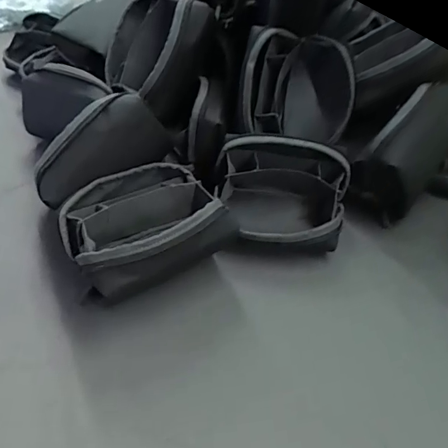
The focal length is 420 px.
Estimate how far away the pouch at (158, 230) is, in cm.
46.8
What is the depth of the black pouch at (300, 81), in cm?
55.5
